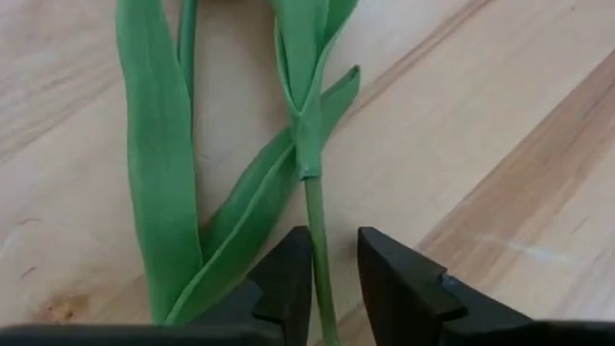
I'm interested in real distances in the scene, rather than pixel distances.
distance from the point at (400,160) to the point at (319,247) is roughly four centimetres
distance from the point at (169,53) to the point at (294,10) is roughly three centimetres
distance from the point at (276,248) to the point at (426,330) is roughly four centimetres
The scene depth at the point at (294,10) is ten centimetres.
The picture puts the point at (90,1) at a depth of ten centimetres.
The camera's distance to the point at (169,53) comes out to nine centimetres.
In camera coordinates, the point at (400,160) has a depth of twelve centimetres.
